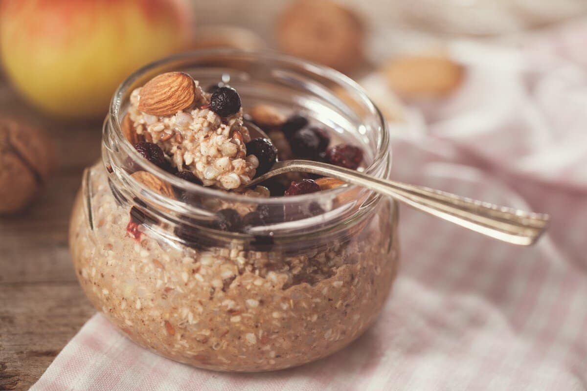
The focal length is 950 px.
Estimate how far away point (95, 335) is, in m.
0.273
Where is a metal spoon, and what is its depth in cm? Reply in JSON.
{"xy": [429, 200], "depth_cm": 23.5}
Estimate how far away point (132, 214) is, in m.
0.253
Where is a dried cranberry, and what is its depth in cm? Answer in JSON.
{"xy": [302, 187], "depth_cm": 25.4}
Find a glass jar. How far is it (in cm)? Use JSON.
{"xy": [248, 264], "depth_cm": 24.4}
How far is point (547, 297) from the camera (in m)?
0.324
